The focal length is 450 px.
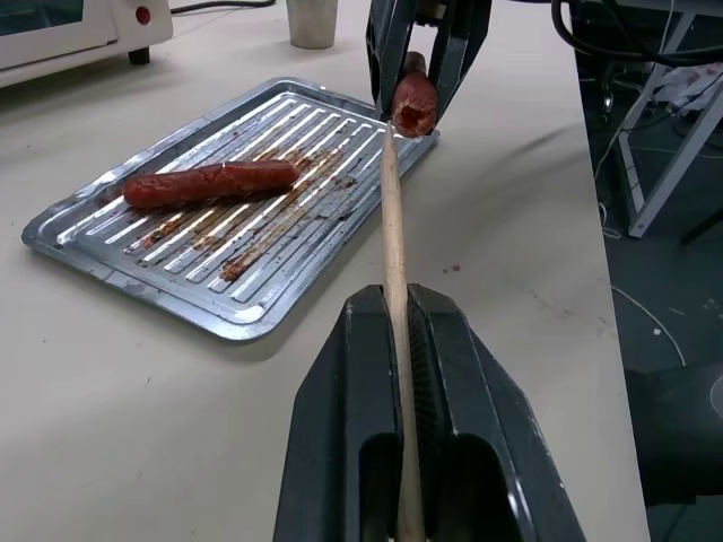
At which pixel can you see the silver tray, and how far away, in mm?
[113, 264], 214 mm

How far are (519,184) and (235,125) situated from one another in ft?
0.683

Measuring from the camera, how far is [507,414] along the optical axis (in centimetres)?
6.1

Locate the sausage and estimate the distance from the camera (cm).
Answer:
[414,99], 14.0 cm

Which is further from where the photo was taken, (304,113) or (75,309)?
(304,113)

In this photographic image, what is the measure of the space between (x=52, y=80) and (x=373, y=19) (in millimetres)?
357

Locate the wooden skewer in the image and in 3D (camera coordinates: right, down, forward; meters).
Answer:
[392,226], at (0.010, -0.012, 0.114)

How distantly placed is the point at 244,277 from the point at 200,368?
0.167 ft

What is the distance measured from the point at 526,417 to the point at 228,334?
0.466 ft

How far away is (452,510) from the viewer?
0.202ft

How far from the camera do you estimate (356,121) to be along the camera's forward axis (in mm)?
344

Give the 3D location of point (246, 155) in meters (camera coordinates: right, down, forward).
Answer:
(-0.072, -0.080, 0.302)

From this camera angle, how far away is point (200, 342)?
0.628 feet

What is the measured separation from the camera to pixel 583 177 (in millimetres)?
313

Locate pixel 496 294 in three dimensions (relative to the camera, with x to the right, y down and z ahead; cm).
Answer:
(7.3, 1.1, 22.5)

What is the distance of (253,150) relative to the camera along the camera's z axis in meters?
0.307

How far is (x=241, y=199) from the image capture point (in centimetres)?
26.3

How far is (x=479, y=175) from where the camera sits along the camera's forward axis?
308 mm

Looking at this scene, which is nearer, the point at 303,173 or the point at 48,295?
the point at 48,295

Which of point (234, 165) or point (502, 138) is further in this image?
point (502, 138)
